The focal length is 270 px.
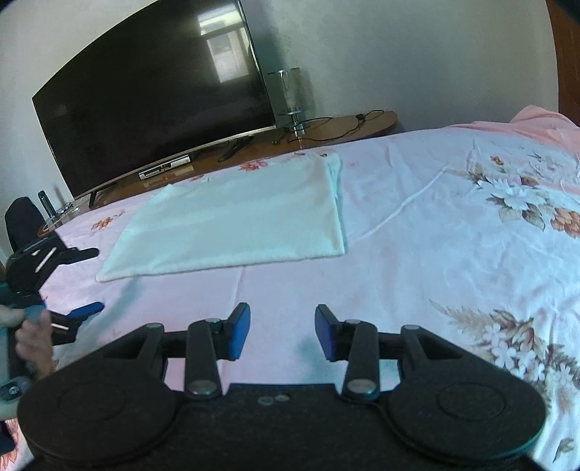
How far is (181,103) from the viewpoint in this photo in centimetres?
90.6

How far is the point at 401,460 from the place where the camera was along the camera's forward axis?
0.034 meters

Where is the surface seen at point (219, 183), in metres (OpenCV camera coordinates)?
(-0.137, -0.134, 0.531)

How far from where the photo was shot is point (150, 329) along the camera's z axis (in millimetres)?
86

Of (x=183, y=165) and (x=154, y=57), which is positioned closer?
(x=154, y=57)

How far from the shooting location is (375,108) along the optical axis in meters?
1.092

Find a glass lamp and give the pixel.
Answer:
(290, 94)

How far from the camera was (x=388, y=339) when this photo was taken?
90 millimetres

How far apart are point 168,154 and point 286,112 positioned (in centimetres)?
54.0

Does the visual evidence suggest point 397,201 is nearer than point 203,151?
Yes

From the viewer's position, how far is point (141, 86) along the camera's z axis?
33.27 inches

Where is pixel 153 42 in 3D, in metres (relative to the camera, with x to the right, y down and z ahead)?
(-0.519, -0.807, 0.728)

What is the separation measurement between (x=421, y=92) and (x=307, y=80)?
0.542 meters

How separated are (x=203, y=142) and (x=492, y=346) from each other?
3.669ft

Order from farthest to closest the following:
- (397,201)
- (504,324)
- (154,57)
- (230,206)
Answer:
(154,57)
(230,206)
(397,201)
(504,324)

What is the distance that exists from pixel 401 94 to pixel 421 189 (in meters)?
0.997

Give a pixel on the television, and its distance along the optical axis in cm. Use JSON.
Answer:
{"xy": [152, 105], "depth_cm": 90.2}

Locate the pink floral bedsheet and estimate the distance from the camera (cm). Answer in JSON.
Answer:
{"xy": [435, 254], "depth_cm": 24.7}

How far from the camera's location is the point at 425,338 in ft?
0.268

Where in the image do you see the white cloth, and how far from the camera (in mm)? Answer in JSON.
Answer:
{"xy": [232, 217], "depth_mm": 396}

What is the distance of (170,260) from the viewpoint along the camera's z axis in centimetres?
34.4
